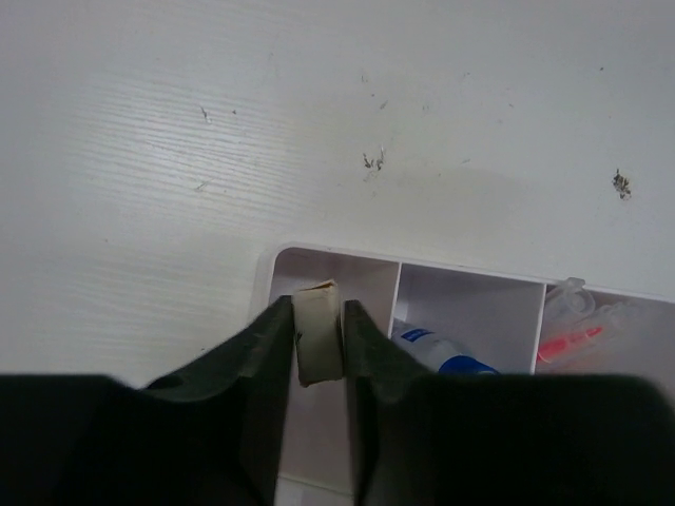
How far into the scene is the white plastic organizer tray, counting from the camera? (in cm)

17.3 cm

